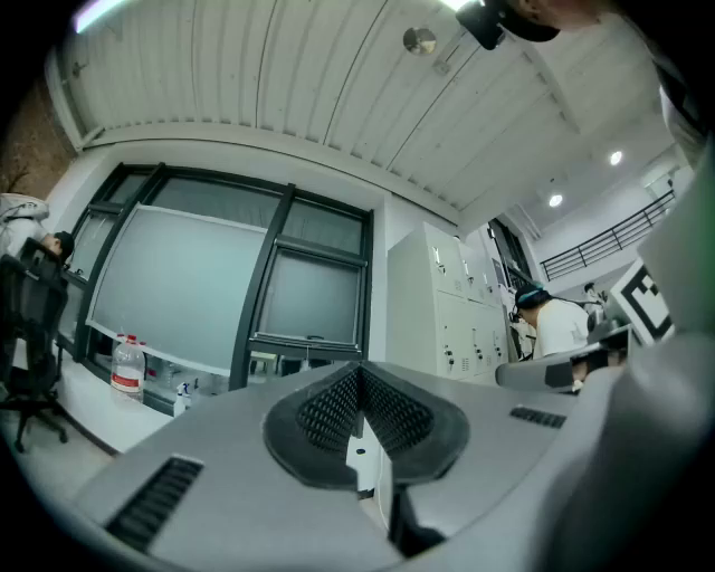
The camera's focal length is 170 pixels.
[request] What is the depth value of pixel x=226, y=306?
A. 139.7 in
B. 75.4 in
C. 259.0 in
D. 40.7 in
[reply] D. 40.7 in
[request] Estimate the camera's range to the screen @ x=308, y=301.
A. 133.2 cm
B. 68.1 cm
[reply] A. 133.2 cm
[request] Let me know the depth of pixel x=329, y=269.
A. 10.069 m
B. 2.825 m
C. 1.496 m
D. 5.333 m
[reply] C. 1.496 m
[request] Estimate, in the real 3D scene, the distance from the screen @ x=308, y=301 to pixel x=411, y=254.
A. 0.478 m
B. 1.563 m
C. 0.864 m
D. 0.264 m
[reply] C. 0.864 m
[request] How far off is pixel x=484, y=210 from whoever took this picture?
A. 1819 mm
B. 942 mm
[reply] A. 1819 mm
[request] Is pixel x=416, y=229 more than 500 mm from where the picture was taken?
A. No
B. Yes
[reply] B. Yes
